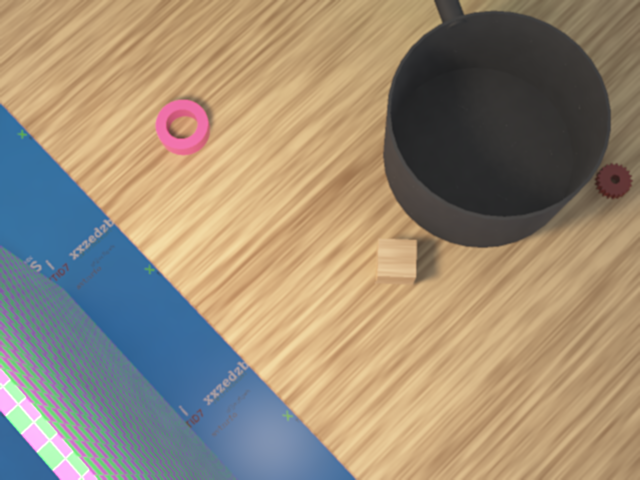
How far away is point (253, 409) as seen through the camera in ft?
5.69

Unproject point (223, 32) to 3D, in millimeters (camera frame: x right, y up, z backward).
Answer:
(-102, 219, -968)

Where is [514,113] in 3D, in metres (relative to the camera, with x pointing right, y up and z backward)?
(0.199, 0.129, -0.939)

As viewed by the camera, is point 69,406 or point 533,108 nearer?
point 69,406

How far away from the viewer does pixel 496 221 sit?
2.634ft

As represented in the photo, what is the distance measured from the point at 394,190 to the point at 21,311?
18.64 inches

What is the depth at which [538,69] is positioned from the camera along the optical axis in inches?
35.92

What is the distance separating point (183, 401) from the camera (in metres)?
1.74

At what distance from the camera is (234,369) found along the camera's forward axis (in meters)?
1.75

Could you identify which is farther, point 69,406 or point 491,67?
point 491,67

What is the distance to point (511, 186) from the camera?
91.9cm

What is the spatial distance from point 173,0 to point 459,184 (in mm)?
361

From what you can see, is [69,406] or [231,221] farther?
[231,221]

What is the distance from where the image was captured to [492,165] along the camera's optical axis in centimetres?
92.5

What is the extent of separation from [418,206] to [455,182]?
0.261ft

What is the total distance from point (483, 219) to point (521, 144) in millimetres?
164

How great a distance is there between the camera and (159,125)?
3.029 ft
